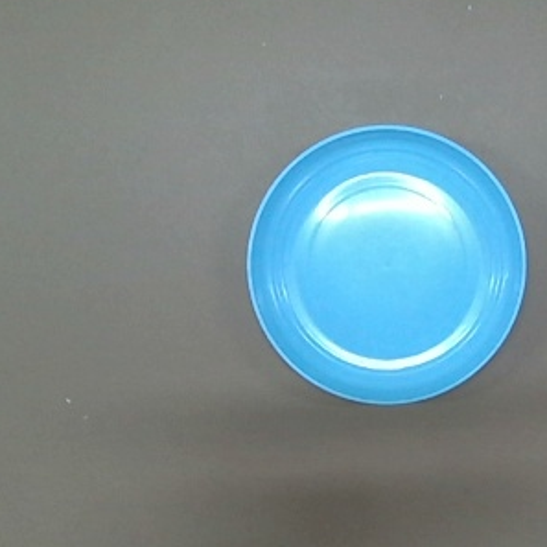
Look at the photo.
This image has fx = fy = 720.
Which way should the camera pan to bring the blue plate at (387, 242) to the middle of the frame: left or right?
Right

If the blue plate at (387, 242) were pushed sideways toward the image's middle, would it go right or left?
Left

